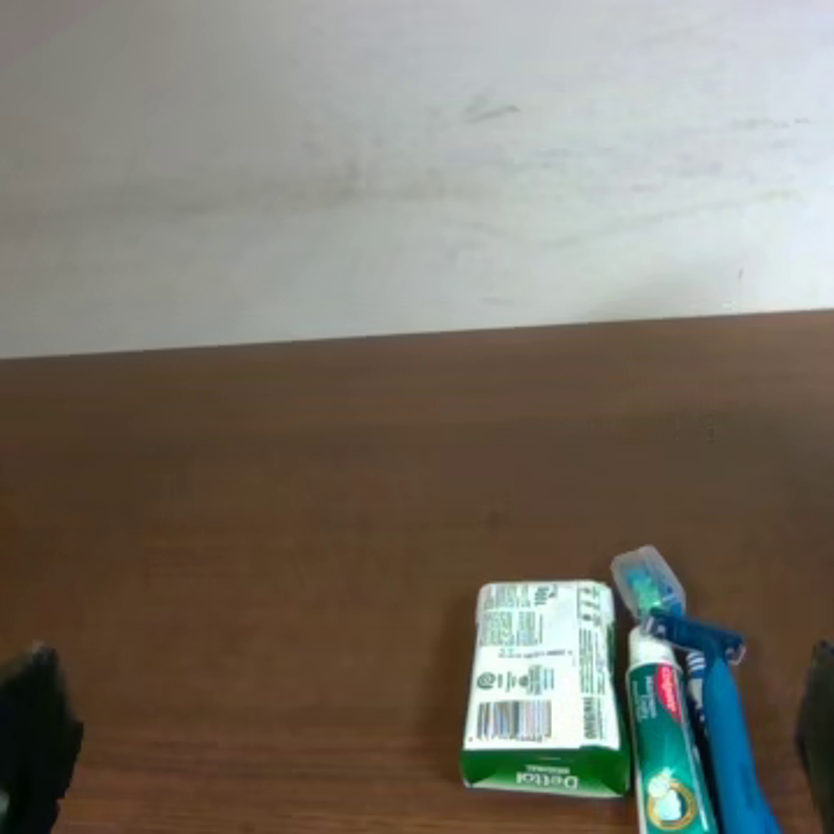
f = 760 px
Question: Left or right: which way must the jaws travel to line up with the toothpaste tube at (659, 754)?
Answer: Going by the photo, right.

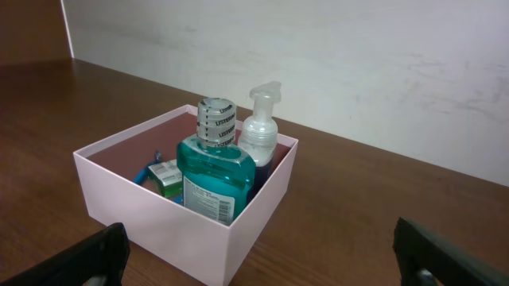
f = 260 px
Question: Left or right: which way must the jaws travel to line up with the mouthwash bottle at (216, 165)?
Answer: Going by the photo, left.

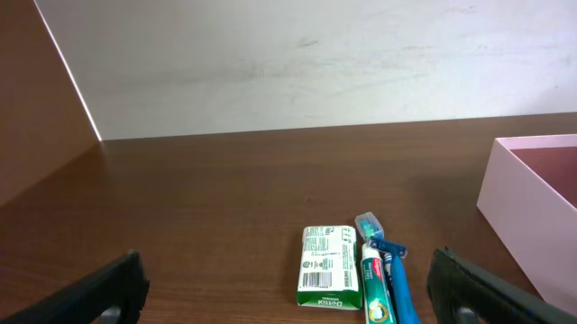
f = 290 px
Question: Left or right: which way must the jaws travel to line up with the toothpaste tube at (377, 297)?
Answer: Going by the photo, right.

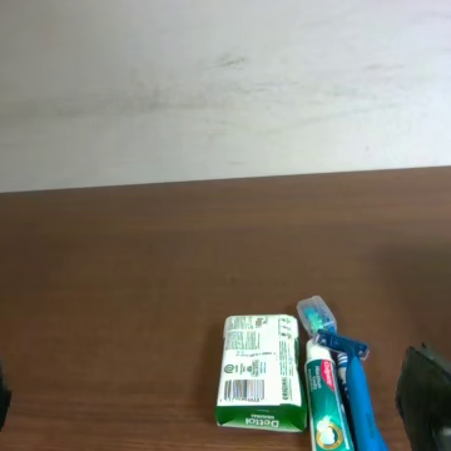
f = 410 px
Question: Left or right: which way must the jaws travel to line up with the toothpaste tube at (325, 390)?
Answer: Going by the photo, right.

